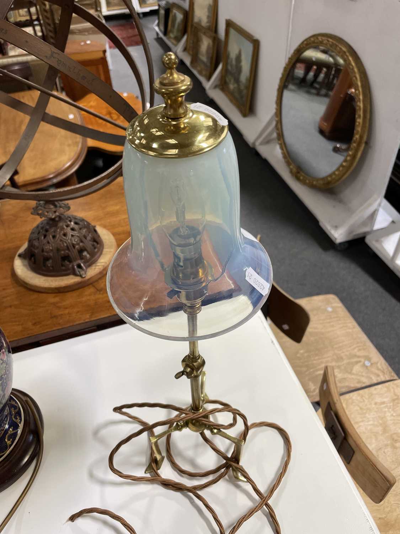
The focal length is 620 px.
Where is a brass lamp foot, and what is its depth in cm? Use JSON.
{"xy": [195, 428], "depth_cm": 78.7}
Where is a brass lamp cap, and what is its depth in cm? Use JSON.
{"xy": [174, 120], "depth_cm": 56.4}
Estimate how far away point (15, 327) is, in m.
0.96
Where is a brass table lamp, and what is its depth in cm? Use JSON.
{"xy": [184, 235], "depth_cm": 61.8}
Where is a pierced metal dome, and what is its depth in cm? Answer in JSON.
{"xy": [61, 242], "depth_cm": 97.5}
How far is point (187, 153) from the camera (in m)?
0.56
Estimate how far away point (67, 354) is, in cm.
88.5
